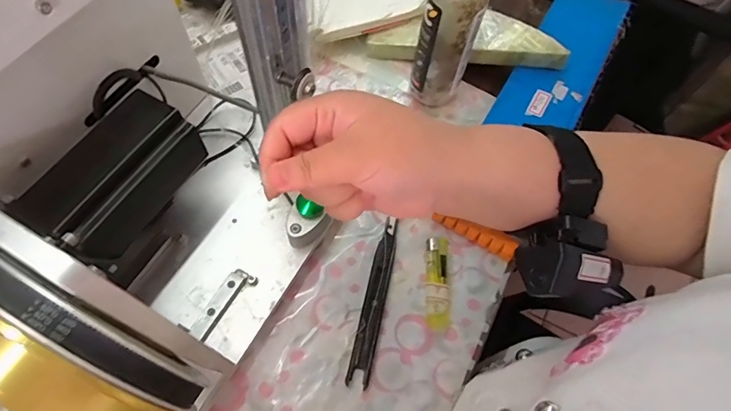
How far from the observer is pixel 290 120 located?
243 millimetres

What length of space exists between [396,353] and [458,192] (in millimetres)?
171

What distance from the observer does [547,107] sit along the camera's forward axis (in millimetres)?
456

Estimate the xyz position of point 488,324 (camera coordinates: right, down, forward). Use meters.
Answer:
(0.104, 0.101, 0.377)

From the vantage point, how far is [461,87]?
0.467m

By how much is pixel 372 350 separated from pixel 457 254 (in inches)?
4.56

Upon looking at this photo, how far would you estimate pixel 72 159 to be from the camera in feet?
1.060

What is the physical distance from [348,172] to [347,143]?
0.048 feet

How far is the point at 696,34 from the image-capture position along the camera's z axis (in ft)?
2.188

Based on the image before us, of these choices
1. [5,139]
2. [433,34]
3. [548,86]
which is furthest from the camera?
[548,86]

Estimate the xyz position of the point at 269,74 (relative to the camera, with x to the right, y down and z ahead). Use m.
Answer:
(-0.060, -0.082, 0.277)

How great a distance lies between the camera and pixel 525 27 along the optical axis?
0.475 metres

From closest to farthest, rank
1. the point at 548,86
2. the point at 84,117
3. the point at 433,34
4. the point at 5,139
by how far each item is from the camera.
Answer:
1. the point at 5,139
2. the point at 84,117
3. the point at 433,34
4. the point at 548,86

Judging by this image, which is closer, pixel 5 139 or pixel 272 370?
pixel 5 139

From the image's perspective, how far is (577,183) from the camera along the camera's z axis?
0.270 metres

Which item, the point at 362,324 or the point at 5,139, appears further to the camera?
the point at 362,324

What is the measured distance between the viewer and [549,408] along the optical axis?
0.231 metres

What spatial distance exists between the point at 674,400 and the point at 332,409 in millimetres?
227

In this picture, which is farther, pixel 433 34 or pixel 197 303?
pixel 433 34

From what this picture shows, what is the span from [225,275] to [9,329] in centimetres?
20.3

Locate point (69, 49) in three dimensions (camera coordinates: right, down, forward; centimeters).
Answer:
(-20.9, -11.0, 31.3)

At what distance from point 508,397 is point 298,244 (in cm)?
19.8

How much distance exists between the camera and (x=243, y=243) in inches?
14.74
